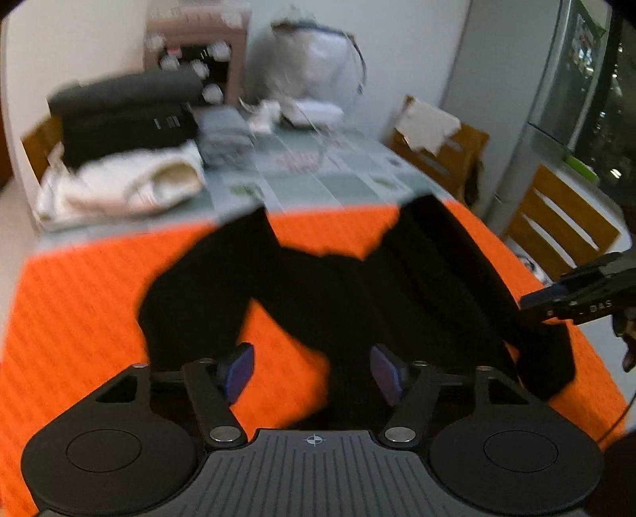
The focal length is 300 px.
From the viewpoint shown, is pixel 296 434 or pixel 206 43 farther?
pixel 206 43

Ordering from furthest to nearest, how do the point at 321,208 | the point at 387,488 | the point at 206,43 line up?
the point at 206,43 → the point at 321,208 → the point at 387,488

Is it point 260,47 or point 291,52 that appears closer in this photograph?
point 291,52

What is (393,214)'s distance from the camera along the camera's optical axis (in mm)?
480

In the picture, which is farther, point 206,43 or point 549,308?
point 206,43

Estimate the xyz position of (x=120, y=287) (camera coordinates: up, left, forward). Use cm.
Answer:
(-1.0, 20.9, 27.5)

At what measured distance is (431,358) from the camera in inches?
10.92

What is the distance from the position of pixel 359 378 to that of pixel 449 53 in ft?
4.964

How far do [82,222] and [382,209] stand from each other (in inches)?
18.76

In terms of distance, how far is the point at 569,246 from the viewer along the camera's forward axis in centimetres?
77.8

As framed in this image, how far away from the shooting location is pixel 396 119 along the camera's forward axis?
3.958ft

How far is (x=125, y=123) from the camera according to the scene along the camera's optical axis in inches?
13.33

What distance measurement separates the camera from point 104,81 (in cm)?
29.0

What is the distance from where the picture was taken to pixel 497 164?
105.9cm

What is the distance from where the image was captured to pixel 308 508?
40 millimetres

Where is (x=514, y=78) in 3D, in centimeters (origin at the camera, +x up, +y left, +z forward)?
(83.5, -84.3, 82.5)

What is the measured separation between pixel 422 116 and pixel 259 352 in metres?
1.179

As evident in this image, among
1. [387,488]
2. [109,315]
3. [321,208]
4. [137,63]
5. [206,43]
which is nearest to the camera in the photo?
[387,488]

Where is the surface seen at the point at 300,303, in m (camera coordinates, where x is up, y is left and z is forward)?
(-0.025, 0.013, 0.296)

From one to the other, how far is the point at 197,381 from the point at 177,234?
0.314 m

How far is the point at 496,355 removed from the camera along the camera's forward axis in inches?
11.11

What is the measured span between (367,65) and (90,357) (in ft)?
4.172

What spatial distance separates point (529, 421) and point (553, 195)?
1.165m
